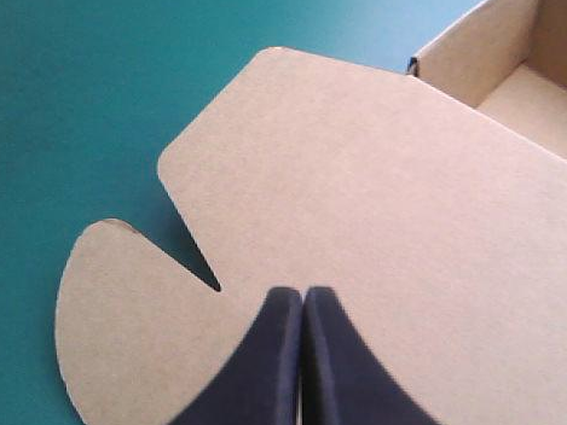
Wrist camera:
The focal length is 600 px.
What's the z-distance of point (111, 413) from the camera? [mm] Its depth is about 324 mm.
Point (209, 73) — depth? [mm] It's about 502 mm away.
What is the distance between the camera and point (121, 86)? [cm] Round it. Point (121, 86) sits about 49 cm away.
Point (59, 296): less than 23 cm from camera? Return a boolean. False
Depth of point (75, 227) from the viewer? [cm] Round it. It's 40 cm away.
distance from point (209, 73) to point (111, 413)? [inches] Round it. Estimated: 11 in.
